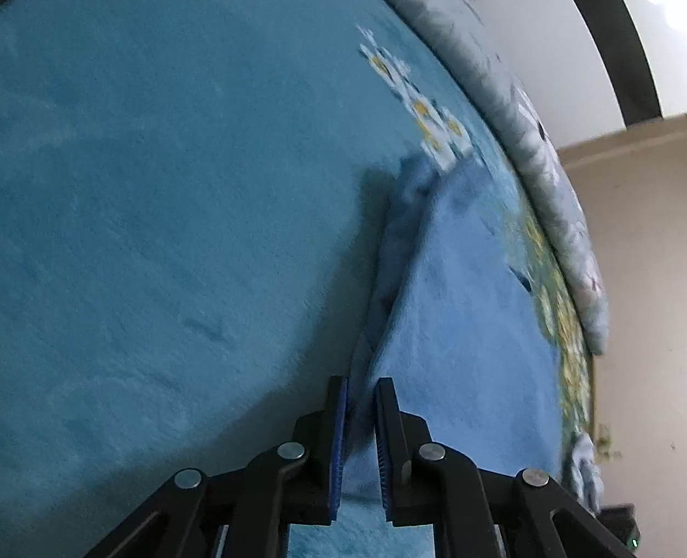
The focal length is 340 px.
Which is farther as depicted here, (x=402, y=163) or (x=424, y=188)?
(x=402, y=163)

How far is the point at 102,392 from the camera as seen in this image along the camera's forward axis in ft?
0.261

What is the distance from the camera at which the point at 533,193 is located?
586 mm

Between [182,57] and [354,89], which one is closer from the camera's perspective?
[182,57]

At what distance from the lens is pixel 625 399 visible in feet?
4.804

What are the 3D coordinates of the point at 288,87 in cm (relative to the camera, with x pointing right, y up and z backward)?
(-3.4, 11.6, -17.9)

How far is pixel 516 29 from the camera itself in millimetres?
1152

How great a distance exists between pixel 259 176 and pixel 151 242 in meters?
0.062

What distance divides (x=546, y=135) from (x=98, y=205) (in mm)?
746

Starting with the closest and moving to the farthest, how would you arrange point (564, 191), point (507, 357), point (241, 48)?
point (241, 48) → point (507, 357) → point (564, 191)

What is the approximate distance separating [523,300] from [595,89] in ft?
6.020

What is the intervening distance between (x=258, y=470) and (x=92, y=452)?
57mm

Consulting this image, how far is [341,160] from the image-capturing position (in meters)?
0.196

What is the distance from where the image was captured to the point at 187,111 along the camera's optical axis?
126 mm

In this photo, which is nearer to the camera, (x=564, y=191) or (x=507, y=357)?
(x=507, y=357)

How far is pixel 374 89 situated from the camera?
259 millimetres

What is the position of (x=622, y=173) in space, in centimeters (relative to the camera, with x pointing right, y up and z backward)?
(255.2, 102.9, -222.3)

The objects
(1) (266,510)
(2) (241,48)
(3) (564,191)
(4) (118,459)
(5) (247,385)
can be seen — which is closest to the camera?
(1) (266,510)

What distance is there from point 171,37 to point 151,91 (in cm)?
4.4

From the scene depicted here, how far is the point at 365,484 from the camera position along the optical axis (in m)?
0.117

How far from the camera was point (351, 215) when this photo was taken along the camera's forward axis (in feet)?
0.620

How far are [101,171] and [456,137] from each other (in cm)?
37.7

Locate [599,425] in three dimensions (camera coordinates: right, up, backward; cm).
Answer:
(159.2, -88.8, -150.3)
